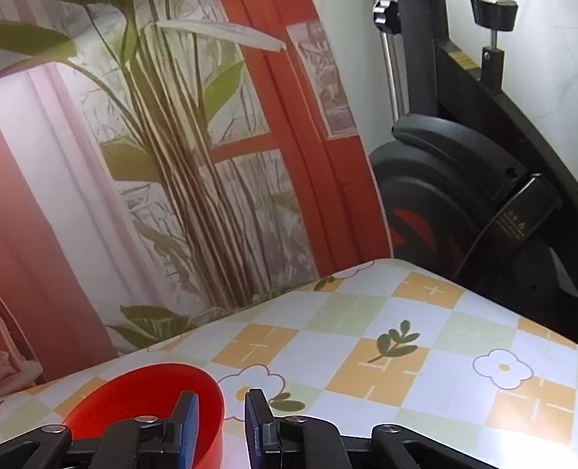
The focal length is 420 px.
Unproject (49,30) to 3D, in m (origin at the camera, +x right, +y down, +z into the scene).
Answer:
(-0.255, -0.245, 0.388)

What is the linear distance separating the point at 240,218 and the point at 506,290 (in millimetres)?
355

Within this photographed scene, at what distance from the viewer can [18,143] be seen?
1.347 ft

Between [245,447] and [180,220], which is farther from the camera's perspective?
[180,220]

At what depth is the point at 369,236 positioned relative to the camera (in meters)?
0.568

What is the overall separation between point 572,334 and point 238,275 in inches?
17.53

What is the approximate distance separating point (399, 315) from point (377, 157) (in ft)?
1.361

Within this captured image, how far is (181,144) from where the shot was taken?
47.9 cm

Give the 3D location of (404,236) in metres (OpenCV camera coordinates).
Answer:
(0.193, 0.000, 0.696)

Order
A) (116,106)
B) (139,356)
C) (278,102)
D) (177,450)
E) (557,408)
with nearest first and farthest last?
(177,450)
(557,408)
(139,356)
(116,106)
(278,102)

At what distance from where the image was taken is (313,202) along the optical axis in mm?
538

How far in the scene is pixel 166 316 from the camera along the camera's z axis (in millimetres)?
532

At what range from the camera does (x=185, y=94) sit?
46.2cm

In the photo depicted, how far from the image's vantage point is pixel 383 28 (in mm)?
546

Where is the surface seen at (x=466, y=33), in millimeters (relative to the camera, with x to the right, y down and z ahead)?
(246, -276, 496)

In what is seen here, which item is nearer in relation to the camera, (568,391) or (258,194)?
(568,391)

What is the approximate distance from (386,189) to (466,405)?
496 millimetres

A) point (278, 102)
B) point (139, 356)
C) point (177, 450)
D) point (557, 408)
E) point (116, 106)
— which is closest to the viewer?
point (177, 450)

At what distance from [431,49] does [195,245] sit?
399 mm

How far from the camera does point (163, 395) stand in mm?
263

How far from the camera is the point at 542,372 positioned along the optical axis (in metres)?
0.242

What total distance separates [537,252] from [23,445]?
1.744 ft

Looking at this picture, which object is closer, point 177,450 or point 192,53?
point 177,450
